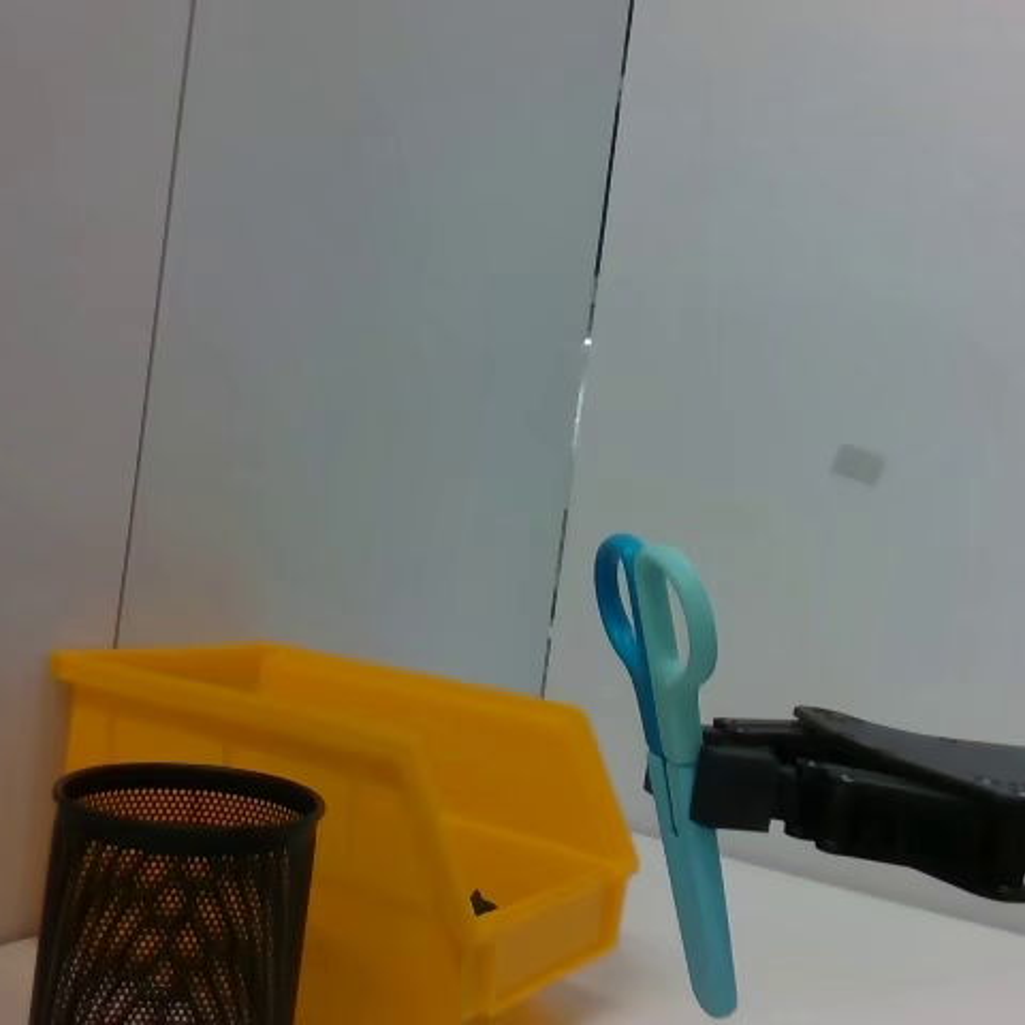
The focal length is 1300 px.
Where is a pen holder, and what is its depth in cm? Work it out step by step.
Position in the image: (180, 863)
Opposite edges: (48, 887), (305, 915)
Span in the image = √((305 - 48)² + (915 - 887)²) = 259 px
True span ≈ 7.5 cm
Depth = focal length · true span / span in the image = 1300 · 7.5 / 259 = 37.6 cm
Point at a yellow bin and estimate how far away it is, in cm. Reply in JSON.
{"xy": [460, 789], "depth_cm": 59.5}
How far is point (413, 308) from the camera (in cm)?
74.6
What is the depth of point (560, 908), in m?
0.50
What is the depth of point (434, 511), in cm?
79.0
